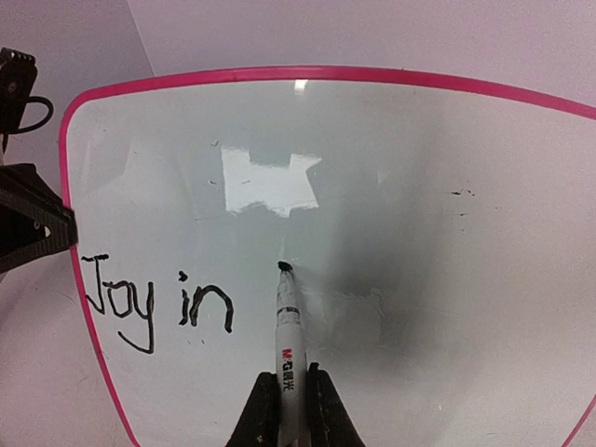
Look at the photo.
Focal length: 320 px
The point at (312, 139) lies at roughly 0.13 m from the camera.
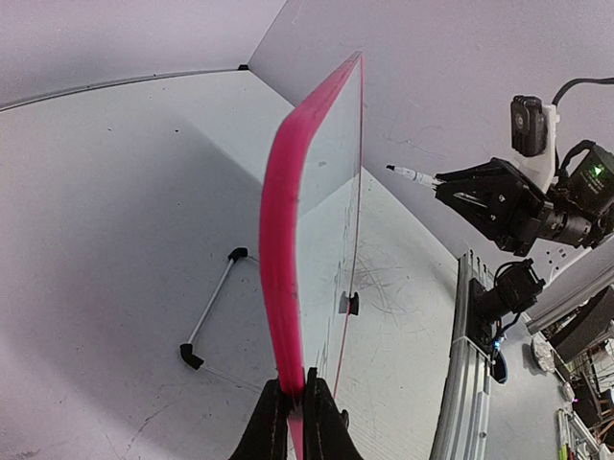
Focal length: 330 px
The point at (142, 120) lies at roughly 0.43 m from the camera.
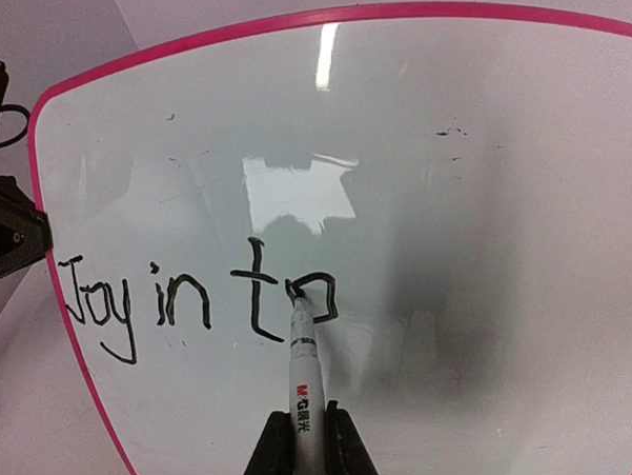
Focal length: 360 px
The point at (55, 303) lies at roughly 0.42 m from the camera.
